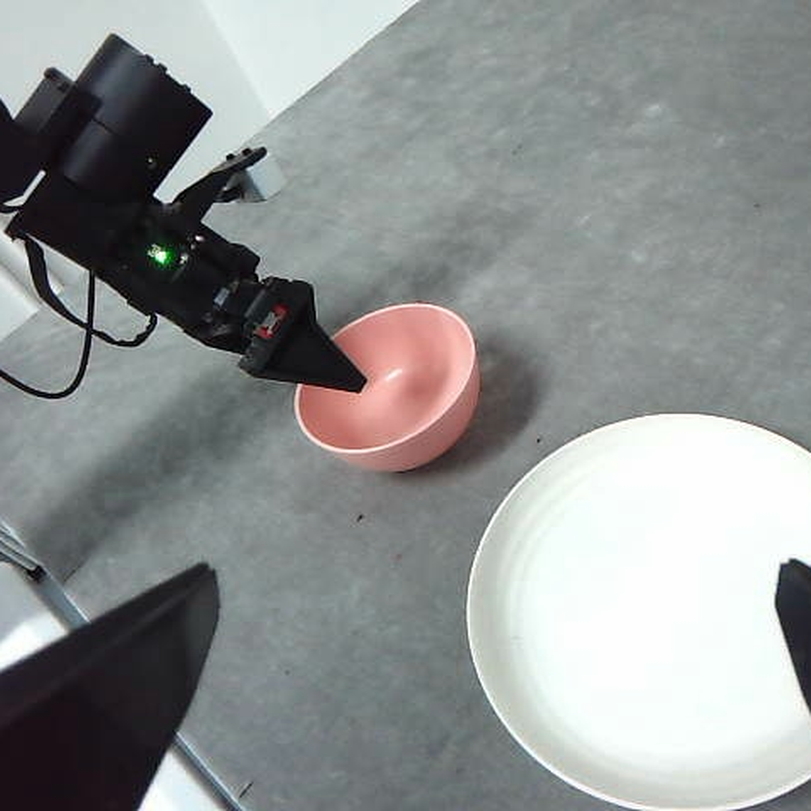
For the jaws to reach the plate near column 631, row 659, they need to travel 6.5 cm to the right, 17.8 cm down and 19.5 cm forward.
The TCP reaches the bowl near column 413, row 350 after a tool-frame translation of 5.8 cm to the left, 8.4 cm down and 39.9 cm forward.
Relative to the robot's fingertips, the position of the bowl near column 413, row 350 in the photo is higher.
